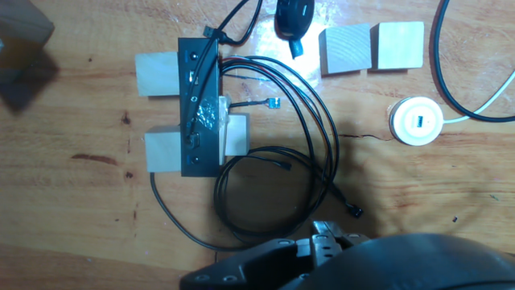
Report the depth value at the block at pixel x=344, y=41. Give it in mm. Just the number.

404

Kindly provide the distance between the white puck at pixel x=415, y=116 and the block at pixel x=344, y=41. Give it in mm. Just the number.

131

Hey, how wide's the block at pixel x=344, y=41? Give it in mm. Just the number.

55

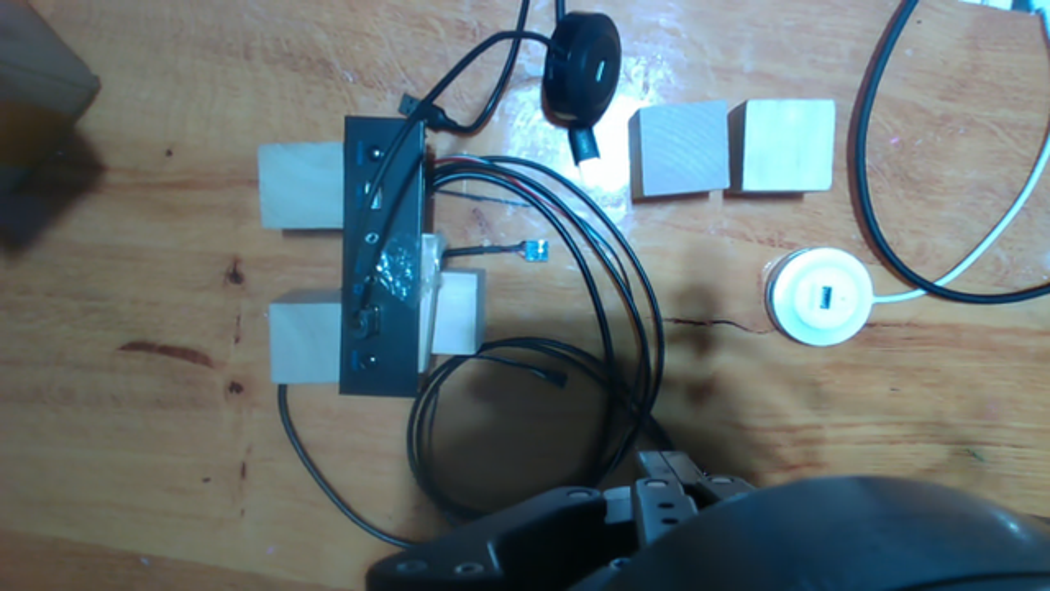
Report the depth value at the block at pixel x=781, y=130. Give it in mm. Just the number.

413

Kindly provide the distance between the white puck at pixel x=817, y=288 and the block at pixel x=781, y=130. Give it in mm. Just the number.

100

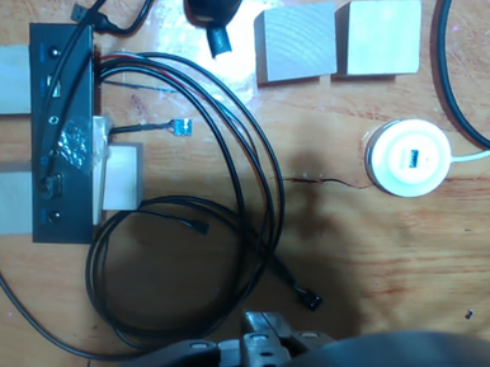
Report the depth value at the block at pixel x=293, y=28. Give it in mm. Just the number.

400

Kindly provide the distance between the block at pixel x=293, y=28 and the white puck at pixel x=409, y=146. Give it in mm. Just the number.

130

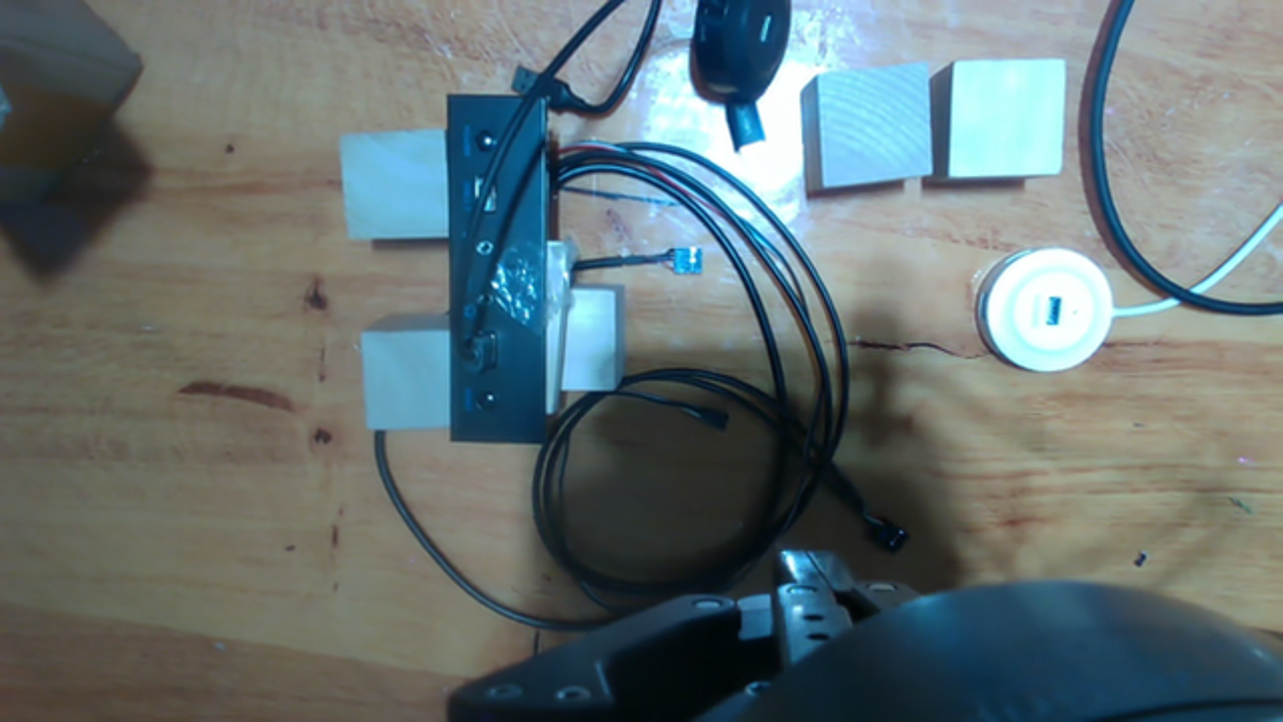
Report the depth value at the block at pixel x=867, y=107. Give it in mm. Just the number.

400

